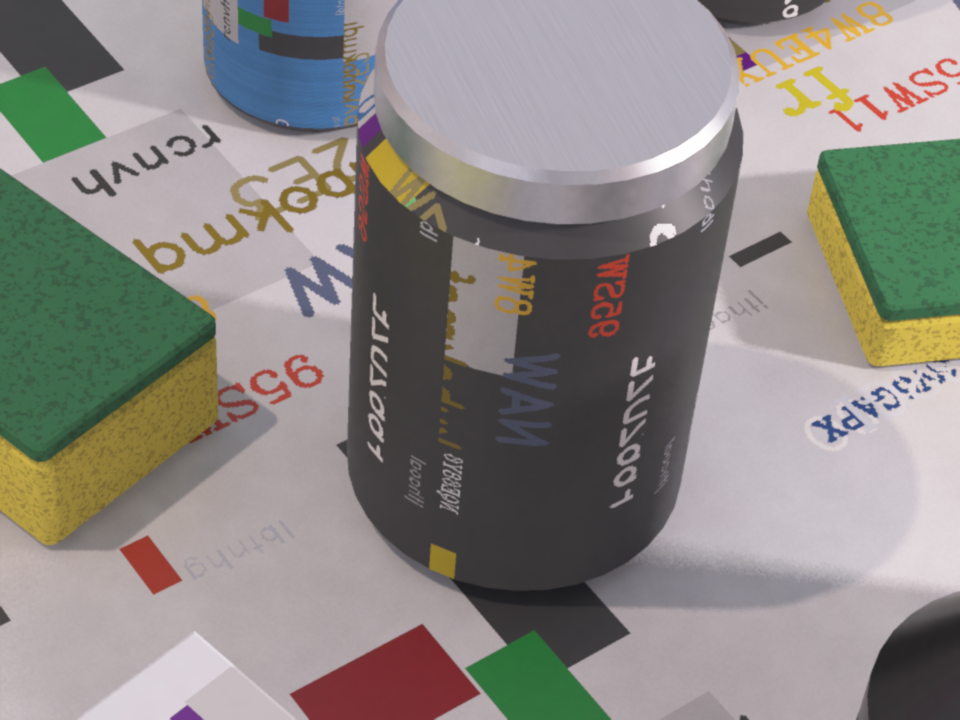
[request] Which object lies further away from the lens, the spot at pixel (734, 636) or the jar @ (535, 277)? Format: JSON
[reply] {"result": "spot at pixel (734, 636)"}
[request] Which object lies further away from the lens, the spot at pixel (528, 167) or the spot at pixel (351, 391)? Format: JSON
[reply] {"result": "spot at pixel (351, 391)"}
[request] Which object lies further away from the lens, the spot at pixel (339, 249) or the spot at pixel (502, 289)? Format: JSON
[reply] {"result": "spot at pixel (339, 249)"}
